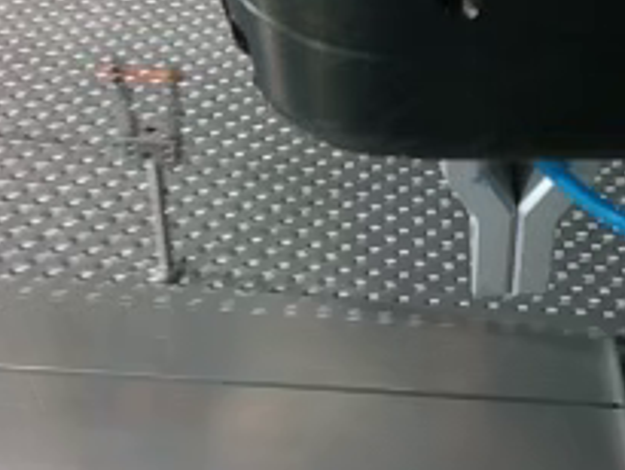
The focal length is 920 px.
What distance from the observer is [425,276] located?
2.027ft

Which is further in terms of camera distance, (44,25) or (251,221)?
(44,25)

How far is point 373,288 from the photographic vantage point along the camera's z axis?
24.00 inches

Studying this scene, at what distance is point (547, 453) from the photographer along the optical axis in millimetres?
533

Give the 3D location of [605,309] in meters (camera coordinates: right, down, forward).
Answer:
(0.196, 0.051, 0.606)

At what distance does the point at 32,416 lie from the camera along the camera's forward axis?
54.0 centimetres

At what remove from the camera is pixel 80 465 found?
0.521 m

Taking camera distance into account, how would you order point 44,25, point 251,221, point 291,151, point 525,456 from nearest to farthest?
point 525,456 → point 251,221 → point 291,151 → point 44,25

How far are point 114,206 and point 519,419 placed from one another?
30.4cm

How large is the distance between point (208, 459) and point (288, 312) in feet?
0.356

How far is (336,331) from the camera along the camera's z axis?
585 mm

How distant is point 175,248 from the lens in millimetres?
626

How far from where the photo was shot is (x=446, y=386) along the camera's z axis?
0.562m

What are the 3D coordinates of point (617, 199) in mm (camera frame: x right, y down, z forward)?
(229, -26, 676)

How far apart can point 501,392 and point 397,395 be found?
6.4 cm

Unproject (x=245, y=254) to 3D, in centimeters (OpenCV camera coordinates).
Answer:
(-4.4, 1.3, 62.4)

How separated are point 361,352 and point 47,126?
28.9 cm

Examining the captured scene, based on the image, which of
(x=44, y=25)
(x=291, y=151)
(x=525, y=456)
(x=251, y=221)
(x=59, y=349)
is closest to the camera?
(x=525, y=456)

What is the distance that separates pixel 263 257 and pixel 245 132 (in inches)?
4.75

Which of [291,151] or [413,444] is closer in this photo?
[413,444]

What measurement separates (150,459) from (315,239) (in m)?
0.185

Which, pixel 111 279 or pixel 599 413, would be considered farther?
pixel 111 279

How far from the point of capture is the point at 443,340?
583mm
